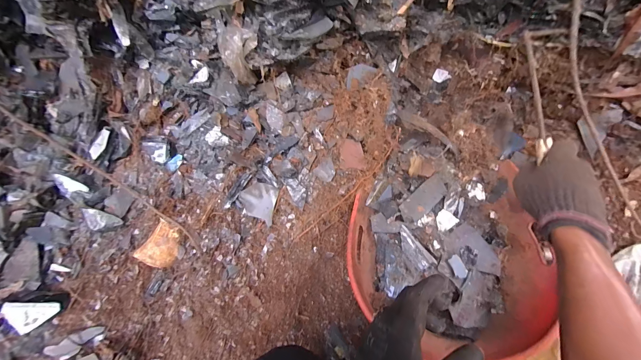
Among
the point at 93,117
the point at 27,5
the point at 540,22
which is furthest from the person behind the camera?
the point at 93,117

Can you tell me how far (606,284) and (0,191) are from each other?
1.053 m

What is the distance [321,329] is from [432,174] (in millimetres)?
423

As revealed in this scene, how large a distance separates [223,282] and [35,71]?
68.9 centimetres

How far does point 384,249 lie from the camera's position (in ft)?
2.039

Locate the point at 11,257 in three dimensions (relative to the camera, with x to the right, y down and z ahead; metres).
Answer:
(-0.646, 0.162, 0.585)

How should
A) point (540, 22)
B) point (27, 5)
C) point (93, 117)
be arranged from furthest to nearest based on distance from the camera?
1. point (93, 117)
2. point (540, 22)
3. point (27, 5)

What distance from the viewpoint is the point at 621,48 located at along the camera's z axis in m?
0.526

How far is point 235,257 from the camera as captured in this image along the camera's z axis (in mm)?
608

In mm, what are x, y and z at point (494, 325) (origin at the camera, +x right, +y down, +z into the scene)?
(328, 275, 529)

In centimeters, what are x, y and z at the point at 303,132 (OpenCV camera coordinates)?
(-3.7, -10.8, 63.2)

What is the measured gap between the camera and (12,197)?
0.615m

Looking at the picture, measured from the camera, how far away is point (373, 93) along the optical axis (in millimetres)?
613

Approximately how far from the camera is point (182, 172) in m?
0.656

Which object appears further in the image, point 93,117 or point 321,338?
point 93,117

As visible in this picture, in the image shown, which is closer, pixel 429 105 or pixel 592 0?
pixel 592 0

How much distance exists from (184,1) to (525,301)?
920mm

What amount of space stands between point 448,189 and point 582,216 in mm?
307

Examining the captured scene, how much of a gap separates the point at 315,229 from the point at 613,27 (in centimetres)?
69.2

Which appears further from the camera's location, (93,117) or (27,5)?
(93,117)

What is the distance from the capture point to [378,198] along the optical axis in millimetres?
649

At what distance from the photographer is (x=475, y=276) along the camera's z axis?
1.838 feet

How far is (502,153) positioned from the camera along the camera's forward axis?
0.668 meters
